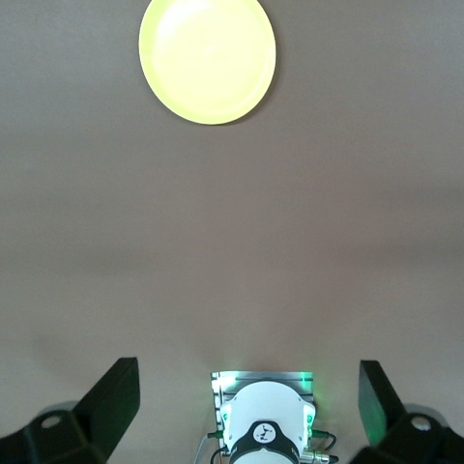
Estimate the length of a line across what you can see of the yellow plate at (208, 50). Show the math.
Actual size ≈ 18.4 cm
Edge pixels: (141, 62), (275, 62)
Size in the image = 275 - 141 = 134 px
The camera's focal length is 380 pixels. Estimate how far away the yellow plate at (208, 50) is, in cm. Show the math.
Depth = focal length * actual size / size in the image = 380 * 18.4 / 134 = 52.2 cm
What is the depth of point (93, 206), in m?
0.604
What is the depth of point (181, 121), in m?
0.554
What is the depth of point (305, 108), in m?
0.545
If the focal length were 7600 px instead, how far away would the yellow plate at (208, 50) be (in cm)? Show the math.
Depth = focal length * actual size / size in the image = 7600 * 18.4 / 134 = 1043.6 cm
